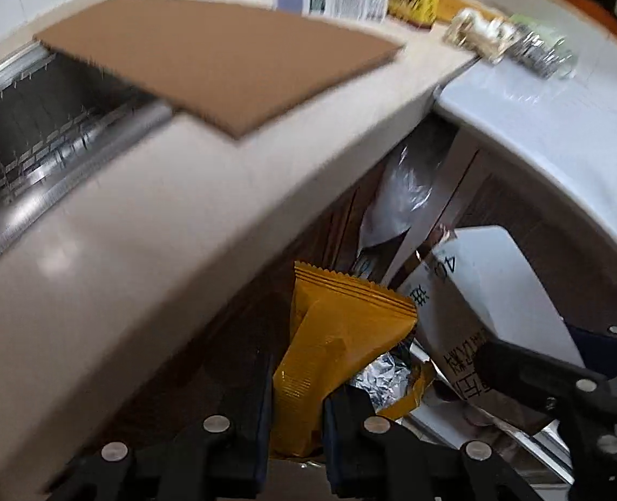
* **range to the small blue-white box at (334, 2):** 257 mm.
* **range to the cardboard sheet at (226, 59):** 188 mm.
* **range to the point at (314, 321):** 113 mm.
* **range to the counter at (86, 285):** 103 mm.
